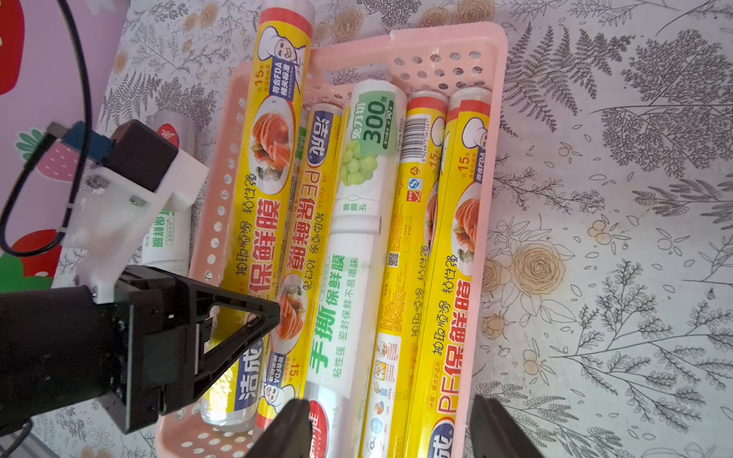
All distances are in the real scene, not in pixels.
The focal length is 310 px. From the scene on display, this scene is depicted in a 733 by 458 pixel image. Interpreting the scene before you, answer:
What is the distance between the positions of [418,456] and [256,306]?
0.158 meters

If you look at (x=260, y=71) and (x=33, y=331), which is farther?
(x=260, y=71)

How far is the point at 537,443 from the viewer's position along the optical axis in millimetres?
218

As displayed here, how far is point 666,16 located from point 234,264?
1.273 feet

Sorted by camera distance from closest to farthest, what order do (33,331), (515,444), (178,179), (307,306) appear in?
1. (515,444)
2. (33,331)
3. (178,179)
4. (307,306)

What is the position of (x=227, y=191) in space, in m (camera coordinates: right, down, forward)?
(-0.136, -0.034, 0.322)

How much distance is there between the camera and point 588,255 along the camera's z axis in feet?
0.749

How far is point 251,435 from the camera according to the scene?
0.294m

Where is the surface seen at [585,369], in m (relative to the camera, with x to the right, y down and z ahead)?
(0.162, 0.097, 0.215)

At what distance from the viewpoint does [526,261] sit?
24.7 centimetres

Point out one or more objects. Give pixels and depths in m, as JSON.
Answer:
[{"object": "yellow roll", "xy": [276, 114], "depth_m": 0.258}]

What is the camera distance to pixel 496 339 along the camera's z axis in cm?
24.5

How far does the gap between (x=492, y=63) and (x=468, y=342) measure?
18.2cm

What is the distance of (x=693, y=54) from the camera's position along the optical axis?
224mm

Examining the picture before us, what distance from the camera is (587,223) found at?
0.233 m

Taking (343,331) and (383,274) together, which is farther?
(383,274)

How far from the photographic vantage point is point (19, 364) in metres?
0.148

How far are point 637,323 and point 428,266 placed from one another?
6.02 inches
